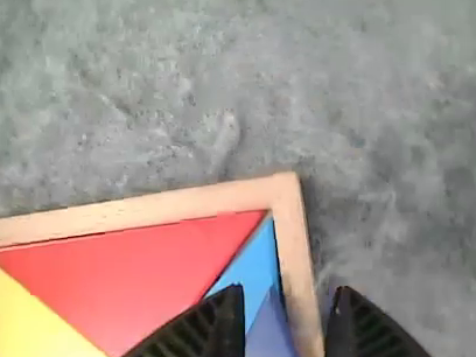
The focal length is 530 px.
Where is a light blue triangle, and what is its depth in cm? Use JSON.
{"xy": [253, 267], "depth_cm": 16.8}
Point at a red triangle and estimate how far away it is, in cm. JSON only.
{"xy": [121, 284], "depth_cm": 17.5}
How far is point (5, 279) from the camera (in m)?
0.180
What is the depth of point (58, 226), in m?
0.178
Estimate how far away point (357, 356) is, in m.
0.104
